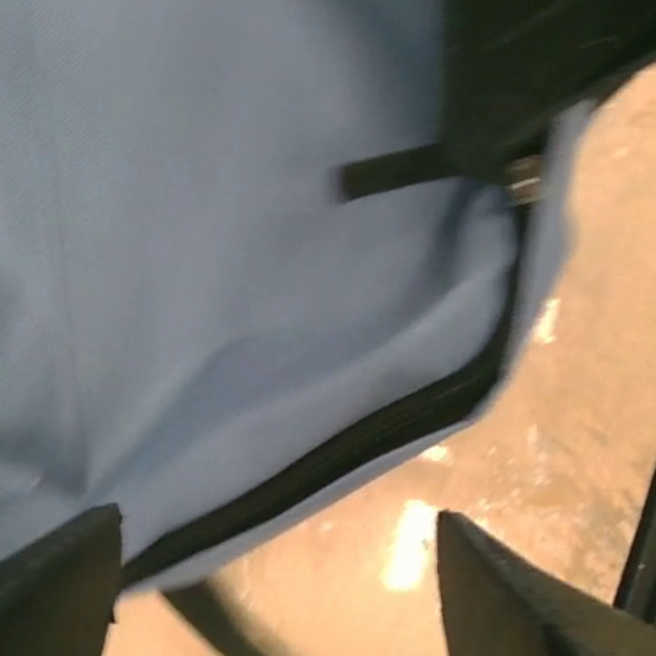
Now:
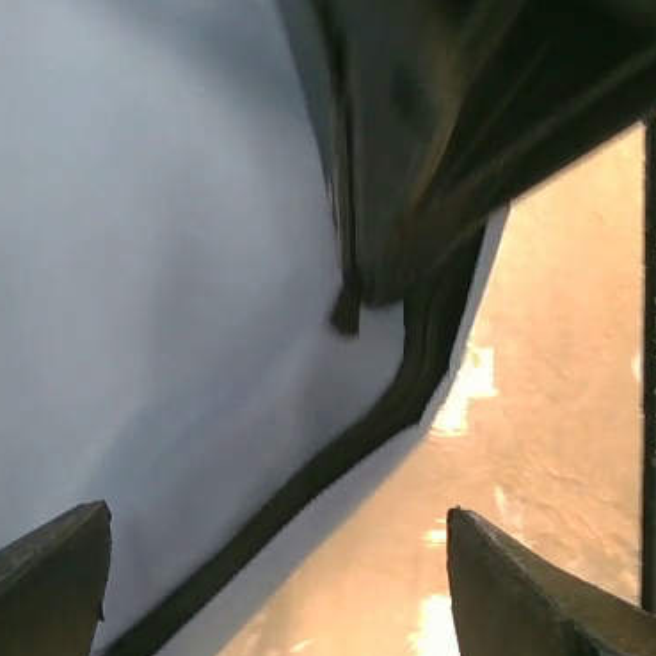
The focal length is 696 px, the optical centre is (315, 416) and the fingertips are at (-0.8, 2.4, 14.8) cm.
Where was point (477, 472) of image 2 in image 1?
[518, 408]
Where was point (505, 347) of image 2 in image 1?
[572, 301]
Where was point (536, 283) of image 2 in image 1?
[615, 246]
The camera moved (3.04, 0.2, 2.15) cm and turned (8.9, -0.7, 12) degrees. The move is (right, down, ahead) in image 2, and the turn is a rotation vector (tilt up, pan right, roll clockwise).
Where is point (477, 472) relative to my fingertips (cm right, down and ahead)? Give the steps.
In image 1: (518, 408)
Lens distortion: small
Without the rotation = (518, 408) rotated by (-8.9, 0.7, -12) degrees = (534, 473)
Shift in x = 534 - 477 = 57 px
Pixels from centre = 534 - 315 = 219 px
Depth = (focal length * move right - pixels from centre * move ahead) / shift = (696 * 3.04 - 219 * 2.15) / 57 = (2115.84 - 470.85) / 57 = 1644.99 / 57 = 28.9 cm
Right of the camera = (x - centre x) * depth / focal length = (477 - 315) * 28.9 / 696 = 6.7 cm
Down from the camera = (y - centre y) * depth / focal length = (472 - 416) * 28.9 / 696 = 2.3 cm
From the fingertips = (right, down, depth) - fingertips = (6.7, 2.3, 28.9) - (-0.8, 2.4, 14.8) = (7.5, -0.1, 14.1) cm
If I closed now, would that point be between the fingertips? no
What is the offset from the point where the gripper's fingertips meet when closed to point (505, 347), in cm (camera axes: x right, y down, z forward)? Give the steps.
In image 1: (572, 301)
Lens distortion: small
Without the rotation = (572, 301) rotated by (-8.9, 0.7, -12) degrees = (559, 358)
Shift in x = 559 - 505 = 54 px
Pixels from centre = 559 - 315 = 244 px
Depth = (focal length * move right - pixels from centre * move ahead) / shift = (696 * 3.04 - 244 * 2.15) / 54 = (2115.84 - 524.6) / 54 = 1591.24 / 54 = 29.5 cm
Right of the camera = (x - centre x) * depth / focal length = (505 - 315) * 29.5 / 696 = 8.1 cm
Down from the camera = (y - centre y) * depth / focal length = (347 - 416) * 29.5 / 696 = -2.9 cm
From the fingertips = (right, down, depth) - fingertips = (8.1, -2.9, 29.5) - (-0.8, 2.4, 14.8) = (8.9, -5.3, 14.7) cm
If I closed now, would that point be between the fingertips? no
